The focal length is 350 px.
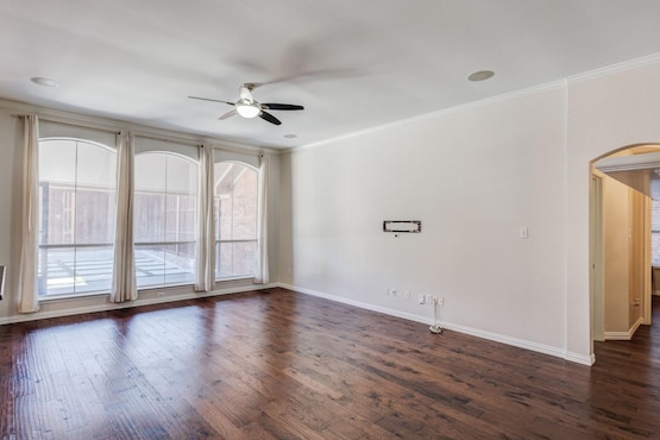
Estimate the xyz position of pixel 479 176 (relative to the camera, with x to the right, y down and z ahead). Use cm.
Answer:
(190, -55, 454)

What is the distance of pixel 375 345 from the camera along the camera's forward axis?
411 centimetres

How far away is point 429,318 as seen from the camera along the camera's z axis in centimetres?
500

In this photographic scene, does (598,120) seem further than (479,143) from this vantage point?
No

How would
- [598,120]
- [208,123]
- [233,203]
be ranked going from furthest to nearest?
[233,203] → [208,123] → [598,120]

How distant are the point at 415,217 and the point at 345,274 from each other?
5.84 feet

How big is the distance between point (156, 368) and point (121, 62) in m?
3.05

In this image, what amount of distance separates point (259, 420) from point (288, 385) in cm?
56

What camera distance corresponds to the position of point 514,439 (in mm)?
2335

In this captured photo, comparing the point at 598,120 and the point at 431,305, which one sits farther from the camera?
the point at 431,305

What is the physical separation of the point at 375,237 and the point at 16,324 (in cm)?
524

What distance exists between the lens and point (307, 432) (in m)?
2.39

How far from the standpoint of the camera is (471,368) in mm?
3480

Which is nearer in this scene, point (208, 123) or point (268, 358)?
point (268, 358)

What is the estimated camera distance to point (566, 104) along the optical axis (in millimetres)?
3836

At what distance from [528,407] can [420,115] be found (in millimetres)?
3800

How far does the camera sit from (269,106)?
3699 millimetres

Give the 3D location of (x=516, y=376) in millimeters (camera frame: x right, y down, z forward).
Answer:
(1722, 1445, 3313)

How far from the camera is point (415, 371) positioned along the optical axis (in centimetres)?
338

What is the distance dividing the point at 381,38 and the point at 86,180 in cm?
495

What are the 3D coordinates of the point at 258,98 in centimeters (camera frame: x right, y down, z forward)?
(-91, -154, 445)

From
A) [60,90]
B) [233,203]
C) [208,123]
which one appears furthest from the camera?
[233,203]

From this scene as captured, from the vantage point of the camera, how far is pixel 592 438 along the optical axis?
236 centimetres
